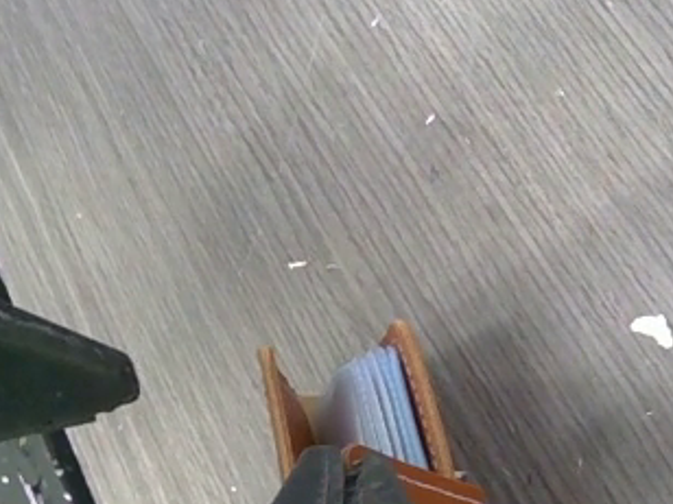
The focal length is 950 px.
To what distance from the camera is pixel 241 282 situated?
29.2 centimetres

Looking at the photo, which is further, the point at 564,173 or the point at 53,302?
the point at 53,302

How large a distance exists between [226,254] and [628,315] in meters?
0.128

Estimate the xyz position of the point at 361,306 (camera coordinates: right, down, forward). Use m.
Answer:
(0.007, 0.016, 0.265)

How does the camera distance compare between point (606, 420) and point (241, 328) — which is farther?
point (241, 328)

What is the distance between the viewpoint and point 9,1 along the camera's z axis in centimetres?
37.1

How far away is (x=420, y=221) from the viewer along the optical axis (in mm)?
257

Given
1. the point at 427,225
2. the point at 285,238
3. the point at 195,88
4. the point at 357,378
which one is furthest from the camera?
the point at 195,88

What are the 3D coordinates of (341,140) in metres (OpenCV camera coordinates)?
(0.002, -0.031, 0.275)

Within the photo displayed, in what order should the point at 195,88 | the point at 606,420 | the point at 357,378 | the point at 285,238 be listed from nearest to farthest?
1. the point at 357,378
2. the point at 606,420
3. the point at 285,238
4. the point at 195,88

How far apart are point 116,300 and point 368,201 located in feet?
0.341

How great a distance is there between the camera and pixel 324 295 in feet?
0.896

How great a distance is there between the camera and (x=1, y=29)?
1.219 feet

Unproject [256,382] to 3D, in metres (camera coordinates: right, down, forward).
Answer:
(-0.024, 0.040, 0.284)

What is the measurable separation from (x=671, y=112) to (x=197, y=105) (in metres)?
0.151

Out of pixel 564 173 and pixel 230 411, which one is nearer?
pixel 564 173

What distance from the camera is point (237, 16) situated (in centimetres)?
30.3

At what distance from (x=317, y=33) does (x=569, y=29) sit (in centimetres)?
7.8

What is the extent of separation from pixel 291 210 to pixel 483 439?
0.090m

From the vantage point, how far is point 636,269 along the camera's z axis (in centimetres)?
22.2

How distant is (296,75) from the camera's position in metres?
0.287

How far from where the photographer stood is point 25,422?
201mm

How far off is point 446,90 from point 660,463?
0.111 m
